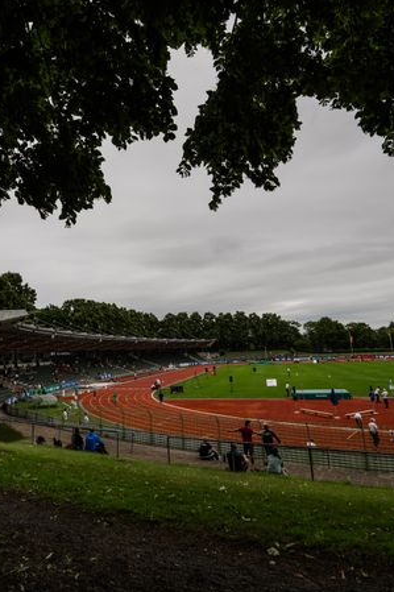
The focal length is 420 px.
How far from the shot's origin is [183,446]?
20771mm

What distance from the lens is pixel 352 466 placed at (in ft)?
54.2

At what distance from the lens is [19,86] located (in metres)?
5.96

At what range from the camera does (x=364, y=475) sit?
15.7 m

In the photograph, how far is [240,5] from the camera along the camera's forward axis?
4.38m

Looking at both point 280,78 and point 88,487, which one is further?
point 88,487

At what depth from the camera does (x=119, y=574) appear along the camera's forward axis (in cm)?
484

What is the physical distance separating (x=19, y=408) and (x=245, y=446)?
27533mm

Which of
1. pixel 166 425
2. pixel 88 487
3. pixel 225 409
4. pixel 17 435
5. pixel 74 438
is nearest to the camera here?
pixel 17 435

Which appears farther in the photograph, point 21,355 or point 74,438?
point 21,355

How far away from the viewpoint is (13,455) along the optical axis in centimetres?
1198

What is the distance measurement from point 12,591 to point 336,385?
51.4m

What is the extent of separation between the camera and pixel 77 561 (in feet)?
16.9

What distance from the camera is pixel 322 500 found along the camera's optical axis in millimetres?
7972

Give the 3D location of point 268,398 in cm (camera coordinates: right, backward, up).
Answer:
(743, -4426, -1080)

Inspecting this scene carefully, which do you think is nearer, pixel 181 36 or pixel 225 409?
pixel 181 36

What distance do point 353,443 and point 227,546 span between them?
21.3 meters

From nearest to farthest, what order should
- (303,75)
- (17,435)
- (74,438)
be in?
(17,435)
(303,75)
(74,438)

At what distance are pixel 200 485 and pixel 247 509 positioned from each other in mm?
2010

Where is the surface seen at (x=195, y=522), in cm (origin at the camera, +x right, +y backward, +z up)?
(-2, -648, -350)

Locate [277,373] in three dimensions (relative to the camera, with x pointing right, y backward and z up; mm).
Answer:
(13620, -71883, -13268)

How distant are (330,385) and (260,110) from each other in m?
50.0

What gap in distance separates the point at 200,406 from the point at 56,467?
3230 cm
